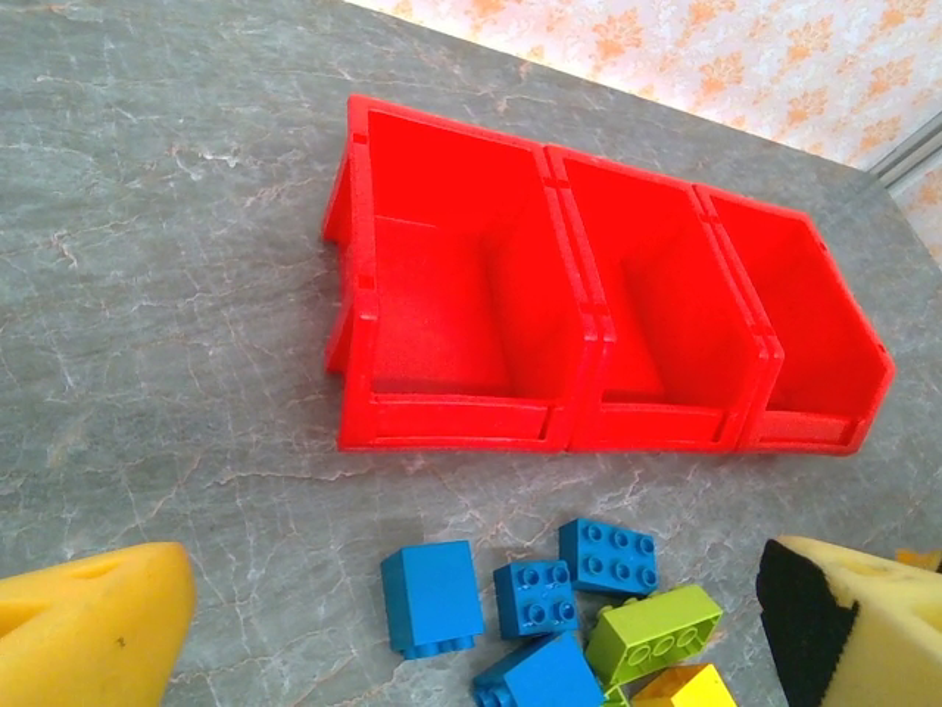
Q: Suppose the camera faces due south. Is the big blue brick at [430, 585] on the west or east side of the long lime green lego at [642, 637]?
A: east
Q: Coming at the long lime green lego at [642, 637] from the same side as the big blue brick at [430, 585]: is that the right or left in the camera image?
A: left
